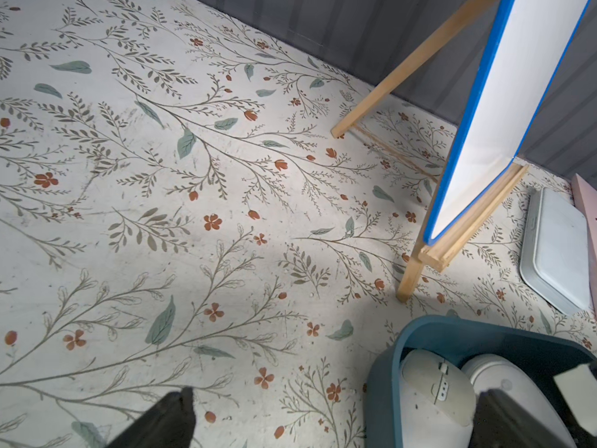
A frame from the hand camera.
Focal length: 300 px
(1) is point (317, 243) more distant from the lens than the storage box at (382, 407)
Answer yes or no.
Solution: Yes.
